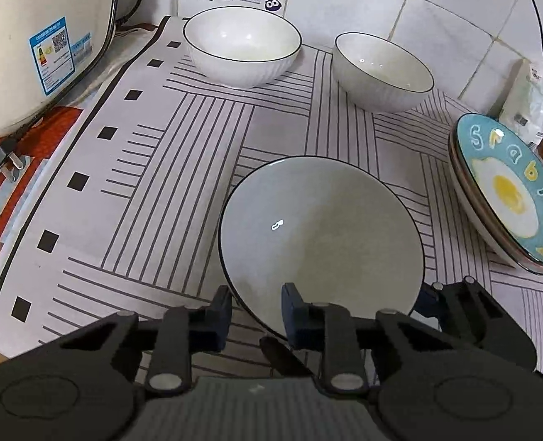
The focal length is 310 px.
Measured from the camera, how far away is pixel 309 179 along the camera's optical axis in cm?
18.7

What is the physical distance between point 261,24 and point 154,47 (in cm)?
13.3

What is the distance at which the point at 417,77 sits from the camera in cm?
30.5

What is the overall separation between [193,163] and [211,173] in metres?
0.02

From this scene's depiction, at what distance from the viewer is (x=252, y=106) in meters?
0.29

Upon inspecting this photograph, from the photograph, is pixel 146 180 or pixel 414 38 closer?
pixel 146 180

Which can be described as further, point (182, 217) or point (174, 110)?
point (174, 110)

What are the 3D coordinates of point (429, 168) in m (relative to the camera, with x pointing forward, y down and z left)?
(0.292, -0.054, -0.165)

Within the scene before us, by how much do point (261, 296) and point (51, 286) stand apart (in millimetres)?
147

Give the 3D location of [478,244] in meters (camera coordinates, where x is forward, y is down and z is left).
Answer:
(0.255, 0.023, -0.204)

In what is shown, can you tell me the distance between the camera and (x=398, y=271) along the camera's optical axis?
0.17 metres

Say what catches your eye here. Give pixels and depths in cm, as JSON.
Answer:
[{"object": "top plate", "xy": [517, 190], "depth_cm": 27.9}, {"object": "striped mat", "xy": [168, 163], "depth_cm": 23.8}]

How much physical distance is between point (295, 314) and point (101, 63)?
35.5 cm

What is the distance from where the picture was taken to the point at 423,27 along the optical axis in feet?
1.06

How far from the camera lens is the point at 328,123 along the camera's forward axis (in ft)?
0.97

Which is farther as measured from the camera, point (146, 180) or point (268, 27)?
point (268, 27)

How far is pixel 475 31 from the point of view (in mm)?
302

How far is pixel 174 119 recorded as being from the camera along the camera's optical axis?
265 millimetres
